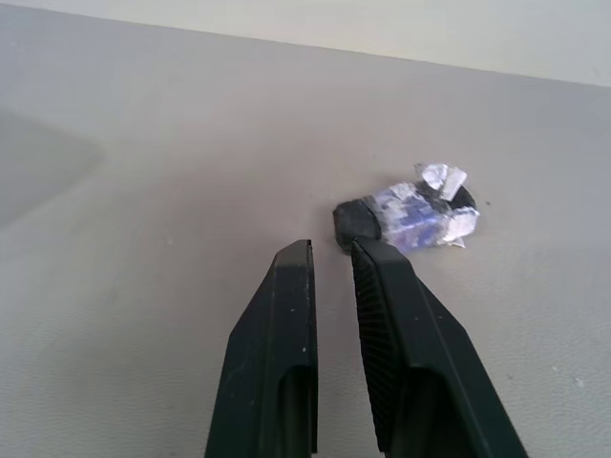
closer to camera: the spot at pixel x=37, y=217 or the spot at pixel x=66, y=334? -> spot at pixel x=66, y=334
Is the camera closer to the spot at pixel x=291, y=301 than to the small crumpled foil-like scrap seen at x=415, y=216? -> Yes.
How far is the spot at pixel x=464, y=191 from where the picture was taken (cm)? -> 11.8
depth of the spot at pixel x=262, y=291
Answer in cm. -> 7.2
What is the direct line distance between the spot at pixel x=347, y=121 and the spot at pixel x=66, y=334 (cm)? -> 13.2
